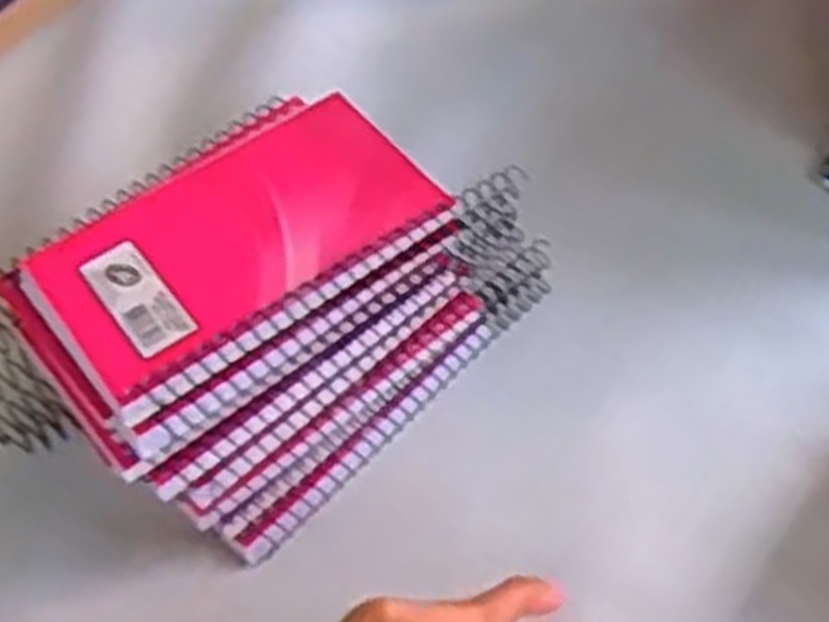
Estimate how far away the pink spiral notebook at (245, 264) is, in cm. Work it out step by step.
Edge pixels: (68, 354), (382, 132)
Actual span ≈ 13.5 cm
Span in the image = √((382 − 68)² + (354 − 132)²) = 385 px
Focal length ≈ 1150 px
Distance from the camera = focal length × actual span / span in the image = 1150 × 13.5 / 385 = 40.3 cm
